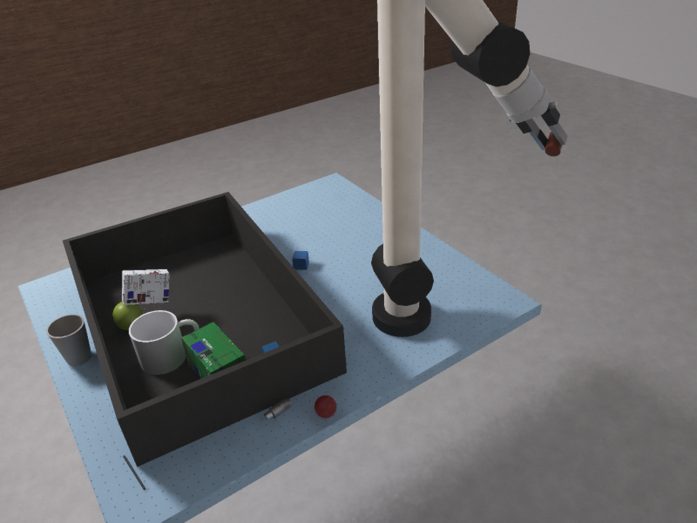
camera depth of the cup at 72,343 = 114.7 cm.
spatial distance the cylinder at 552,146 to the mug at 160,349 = 82.8 cm.
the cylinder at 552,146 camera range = 110.5 cm.
